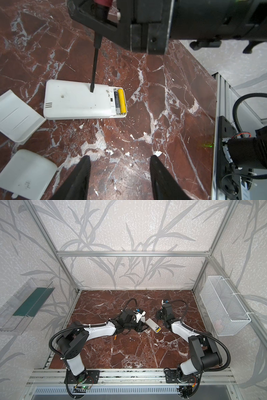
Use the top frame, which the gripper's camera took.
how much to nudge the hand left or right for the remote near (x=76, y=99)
Left 6.3 centimeters
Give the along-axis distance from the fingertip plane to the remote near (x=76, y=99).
~9.2 centimeters
